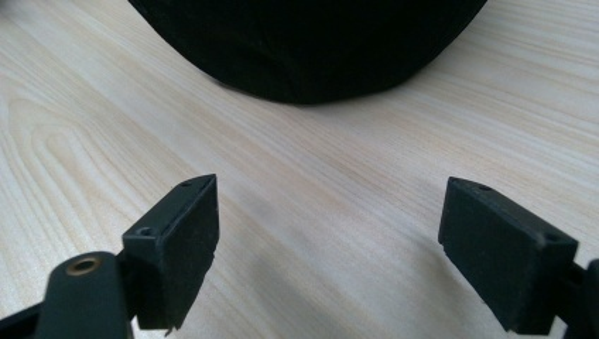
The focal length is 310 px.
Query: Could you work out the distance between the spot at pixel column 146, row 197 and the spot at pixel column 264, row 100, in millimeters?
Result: 72 millimeters
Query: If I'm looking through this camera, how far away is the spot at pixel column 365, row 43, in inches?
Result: 4.8 inches
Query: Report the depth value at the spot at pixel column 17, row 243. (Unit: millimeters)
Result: 129 millimeters
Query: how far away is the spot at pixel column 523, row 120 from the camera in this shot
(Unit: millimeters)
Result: 132 millimeters
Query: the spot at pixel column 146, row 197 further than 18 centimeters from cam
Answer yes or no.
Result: No
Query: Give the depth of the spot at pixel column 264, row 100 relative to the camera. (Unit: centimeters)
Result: 15.8 centimeters
